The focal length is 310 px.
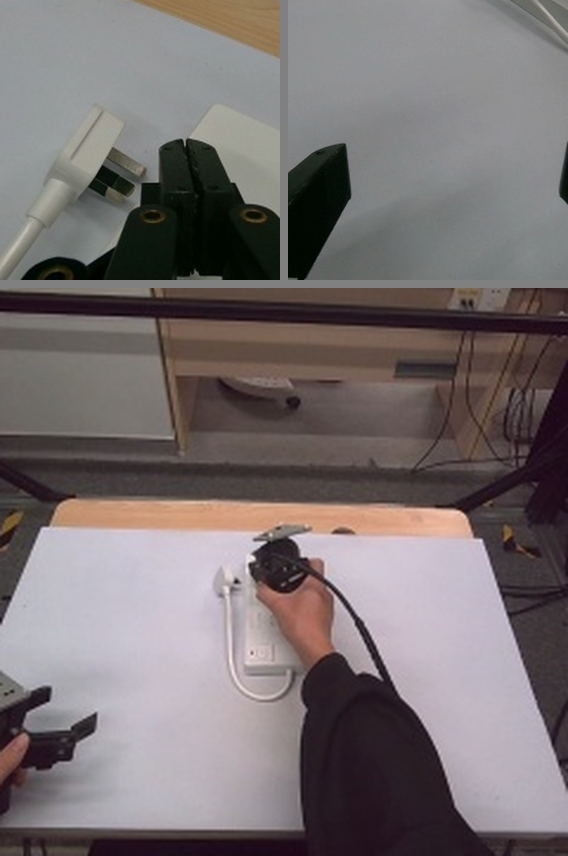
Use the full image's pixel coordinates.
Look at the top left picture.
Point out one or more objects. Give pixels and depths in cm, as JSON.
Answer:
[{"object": "plug", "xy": [89, 152], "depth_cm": 12.3}]

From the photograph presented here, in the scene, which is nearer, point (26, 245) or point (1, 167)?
point (26, 245)

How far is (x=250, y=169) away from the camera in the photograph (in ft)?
0.400

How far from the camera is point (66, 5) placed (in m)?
0.242

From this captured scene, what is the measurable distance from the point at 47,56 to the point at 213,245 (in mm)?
175

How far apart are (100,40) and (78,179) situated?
0.126 metres

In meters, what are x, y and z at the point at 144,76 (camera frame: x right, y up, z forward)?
(0.003, 0.039, 0.192)

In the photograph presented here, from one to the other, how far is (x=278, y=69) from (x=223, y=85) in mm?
37

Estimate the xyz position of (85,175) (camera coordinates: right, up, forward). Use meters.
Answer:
(-0.021, -0.013, 0.119)

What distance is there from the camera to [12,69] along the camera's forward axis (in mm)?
204

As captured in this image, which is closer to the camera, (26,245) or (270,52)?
(26,245)

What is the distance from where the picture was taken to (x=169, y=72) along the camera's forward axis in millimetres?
193

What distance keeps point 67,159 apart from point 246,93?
11.2 cm

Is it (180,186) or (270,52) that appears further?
(270,52)

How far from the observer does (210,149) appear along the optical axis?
103 millimetres

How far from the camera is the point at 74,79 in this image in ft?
0.638

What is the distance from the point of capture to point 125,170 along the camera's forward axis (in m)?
0.147

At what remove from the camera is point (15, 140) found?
17.0 cm
